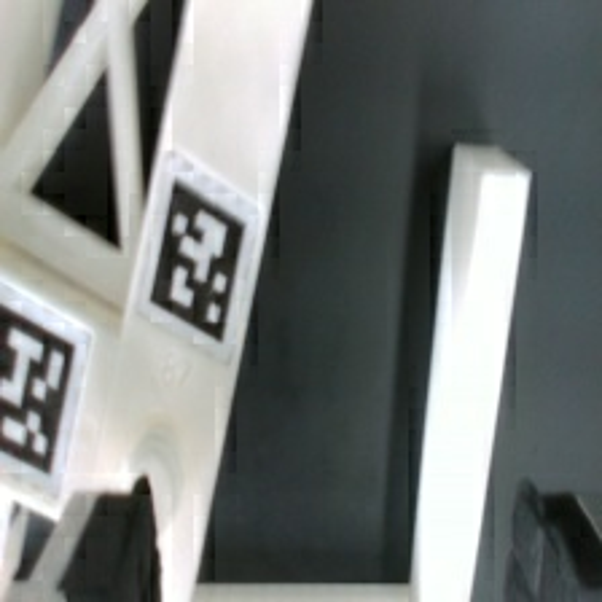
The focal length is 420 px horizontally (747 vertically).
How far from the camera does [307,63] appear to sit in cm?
18.8

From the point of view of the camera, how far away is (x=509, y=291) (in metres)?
0.187

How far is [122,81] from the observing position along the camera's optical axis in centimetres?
17.7

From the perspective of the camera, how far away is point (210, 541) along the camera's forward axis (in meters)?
0.240

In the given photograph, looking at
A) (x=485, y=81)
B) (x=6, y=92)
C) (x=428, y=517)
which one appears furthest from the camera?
(x=428, y=517)

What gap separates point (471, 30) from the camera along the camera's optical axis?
0.190 metres

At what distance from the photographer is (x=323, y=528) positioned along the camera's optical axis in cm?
24.3

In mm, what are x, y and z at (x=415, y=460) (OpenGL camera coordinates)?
(61, -52, -237)

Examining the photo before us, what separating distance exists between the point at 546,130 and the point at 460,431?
9.0cm

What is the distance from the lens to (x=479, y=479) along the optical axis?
0.677ft

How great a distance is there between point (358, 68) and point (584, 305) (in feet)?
0.460

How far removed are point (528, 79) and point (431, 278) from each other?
6.7 centimetres

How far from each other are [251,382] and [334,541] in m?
0.075

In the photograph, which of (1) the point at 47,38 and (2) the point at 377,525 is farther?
(2) the point at 377,525

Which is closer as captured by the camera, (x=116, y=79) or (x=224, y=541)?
(x=116, y=79)

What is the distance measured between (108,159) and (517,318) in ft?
0.673

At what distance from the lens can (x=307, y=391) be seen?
8.81 inches

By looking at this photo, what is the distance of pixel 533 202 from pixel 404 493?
11.0cm

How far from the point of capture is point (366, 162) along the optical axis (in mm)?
200

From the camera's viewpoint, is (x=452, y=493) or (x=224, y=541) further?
(x=224, y=541)

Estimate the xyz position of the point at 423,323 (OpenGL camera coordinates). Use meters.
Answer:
(0.061, -0.008, -0.220)

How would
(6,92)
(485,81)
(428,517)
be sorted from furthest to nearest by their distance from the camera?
(428,517) > (485,81) > (6,92)

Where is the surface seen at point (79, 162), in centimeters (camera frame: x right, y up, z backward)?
(-10.1, 3.4, -19.1)
